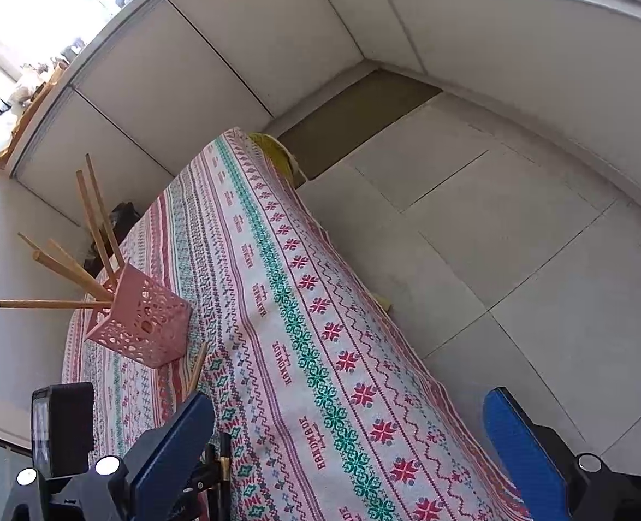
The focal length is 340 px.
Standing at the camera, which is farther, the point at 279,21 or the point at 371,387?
the point at 279,21

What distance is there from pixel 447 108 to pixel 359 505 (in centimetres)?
93.2

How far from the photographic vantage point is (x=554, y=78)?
404mm

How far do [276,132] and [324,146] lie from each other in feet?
0.877

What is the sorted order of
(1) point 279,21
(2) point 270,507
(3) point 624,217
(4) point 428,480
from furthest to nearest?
(1) point 279,21 → (3) point 624,217 → (2) point 270,507 → (4) point 428,480

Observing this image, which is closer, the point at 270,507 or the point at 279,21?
the point at 270,507

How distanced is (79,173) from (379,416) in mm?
336

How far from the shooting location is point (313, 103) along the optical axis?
46.21 inches

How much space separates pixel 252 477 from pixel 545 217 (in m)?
0.609

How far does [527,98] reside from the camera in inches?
20.33

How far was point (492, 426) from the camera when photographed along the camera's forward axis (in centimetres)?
8.9

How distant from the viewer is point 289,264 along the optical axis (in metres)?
0.313

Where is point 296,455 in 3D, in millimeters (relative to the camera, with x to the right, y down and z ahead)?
(-20, 136, 208)

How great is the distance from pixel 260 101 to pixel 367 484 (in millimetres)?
1187

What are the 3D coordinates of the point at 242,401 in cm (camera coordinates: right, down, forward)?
(-6.9, 11.8, 26.3)

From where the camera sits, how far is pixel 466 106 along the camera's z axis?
786mm

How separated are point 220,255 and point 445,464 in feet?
1.106

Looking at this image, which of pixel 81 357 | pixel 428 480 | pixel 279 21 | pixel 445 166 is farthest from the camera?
pixel 279 21

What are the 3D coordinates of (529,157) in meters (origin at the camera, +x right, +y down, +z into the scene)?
(0.440, -0.238, 0.600)

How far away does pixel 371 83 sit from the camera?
1114 mm

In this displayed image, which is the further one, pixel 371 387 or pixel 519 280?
pixel 519 280

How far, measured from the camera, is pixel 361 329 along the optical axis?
0.806 ft

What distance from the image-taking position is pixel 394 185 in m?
0.768
